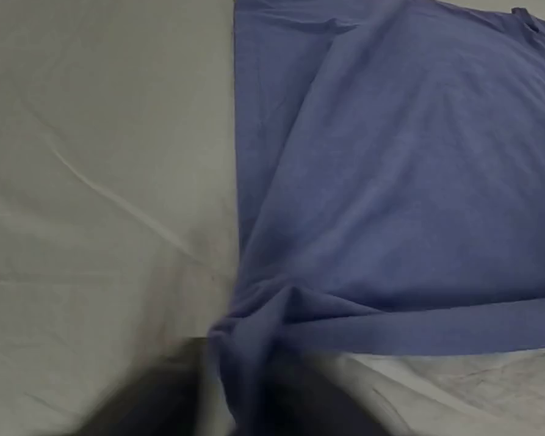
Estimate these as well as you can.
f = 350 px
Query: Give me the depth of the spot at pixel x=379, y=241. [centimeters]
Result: Roughly 17.9 centimeters from the viewpoint.
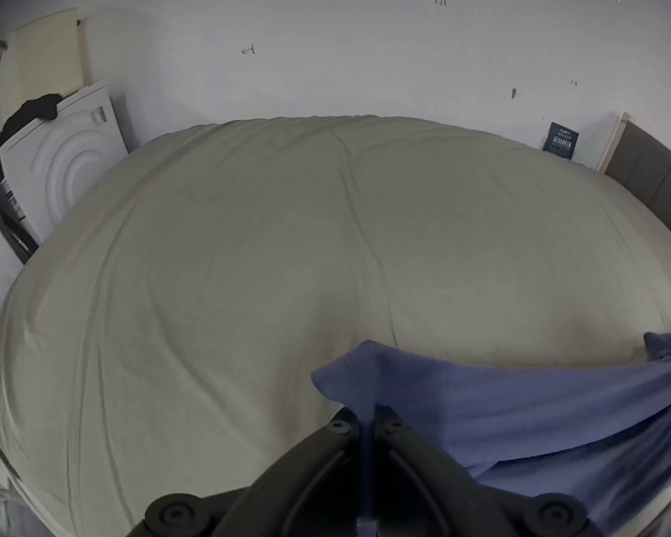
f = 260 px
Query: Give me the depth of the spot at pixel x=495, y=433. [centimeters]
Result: Roughly 12.3 centimeters from the viewpoint.
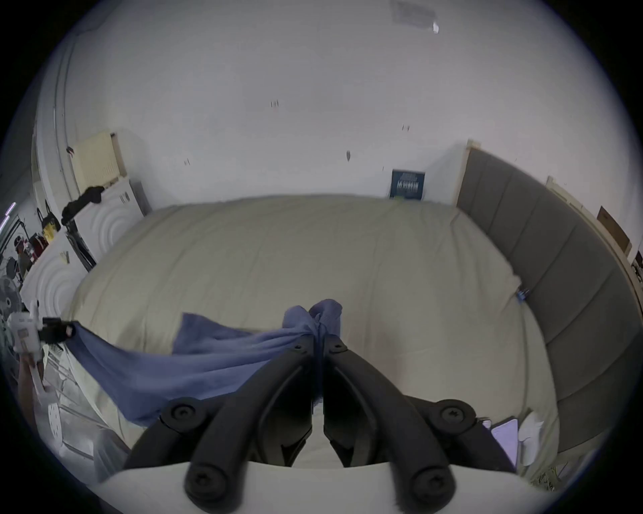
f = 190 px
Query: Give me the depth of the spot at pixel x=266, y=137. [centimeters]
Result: Roughly 82.1 centimeters from the viewpoint.
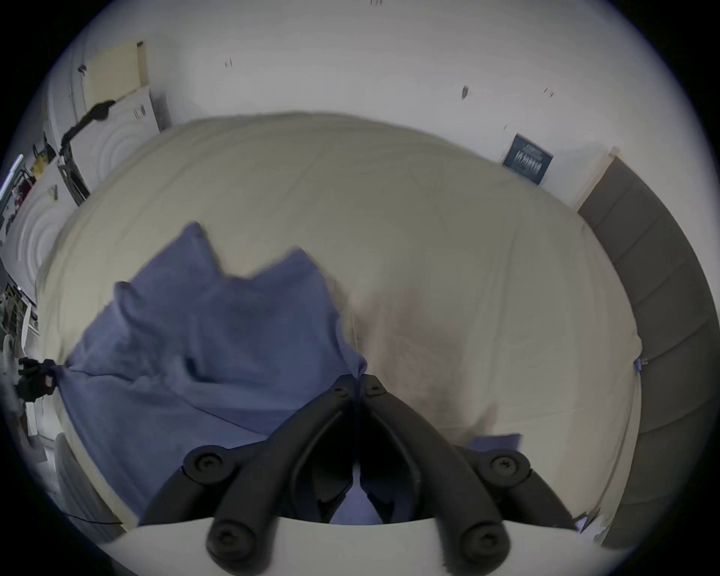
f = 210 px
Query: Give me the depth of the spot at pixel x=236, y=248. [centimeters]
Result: Roughly 23.3 centimeters from the viewpoint.
